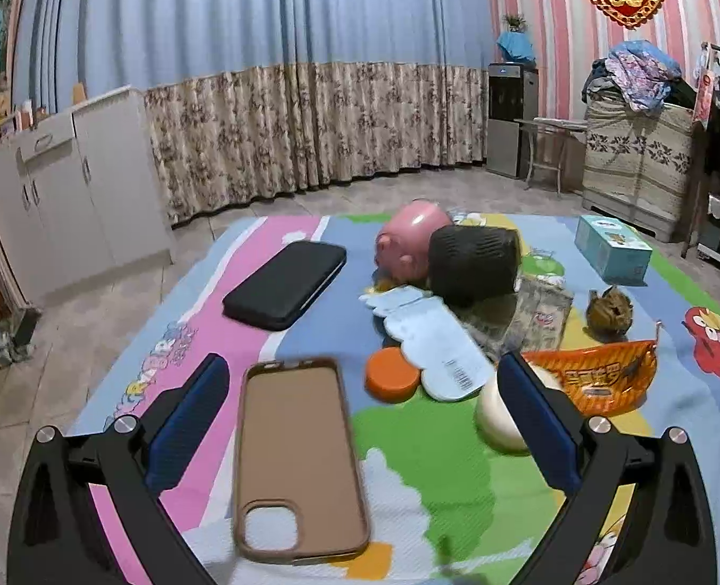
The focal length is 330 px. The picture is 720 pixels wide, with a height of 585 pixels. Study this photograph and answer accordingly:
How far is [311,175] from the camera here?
2269 millimetres

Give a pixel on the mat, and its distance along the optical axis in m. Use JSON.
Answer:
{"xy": [415, 463], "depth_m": 0.178}

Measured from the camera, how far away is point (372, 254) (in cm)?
40.8

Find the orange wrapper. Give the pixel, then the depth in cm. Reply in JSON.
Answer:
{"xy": [601, 378], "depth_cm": 20.3}

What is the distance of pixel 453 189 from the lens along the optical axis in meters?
2.24

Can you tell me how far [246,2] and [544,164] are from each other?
2555 mm

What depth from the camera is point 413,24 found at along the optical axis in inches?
76.87

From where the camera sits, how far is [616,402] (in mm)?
182

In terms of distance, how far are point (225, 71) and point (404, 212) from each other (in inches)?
79.90

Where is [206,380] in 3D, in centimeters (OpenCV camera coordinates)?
(-4.9, 2.9, 9.6)

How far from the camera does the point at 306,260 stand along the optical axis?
0.37 m

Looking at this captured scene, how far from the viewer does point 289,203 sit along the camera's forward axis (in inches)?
85.11

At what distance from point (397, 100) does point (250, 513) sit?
2.70 m

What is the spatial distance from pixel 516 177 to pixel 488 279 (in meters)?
2.75

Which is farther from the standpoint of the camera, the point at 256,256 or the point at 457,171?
the point at 457,171

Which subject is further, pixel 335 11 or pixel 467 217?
pixel 335 11

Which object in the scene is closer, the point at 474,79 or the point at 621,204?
the point at 621,204

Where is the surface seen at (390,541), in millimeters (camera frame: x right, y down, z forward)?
(16, 132, 137)

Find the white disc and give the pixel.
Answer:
(500, 413)

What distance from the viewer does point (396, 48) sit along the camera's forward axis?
2.02 metres
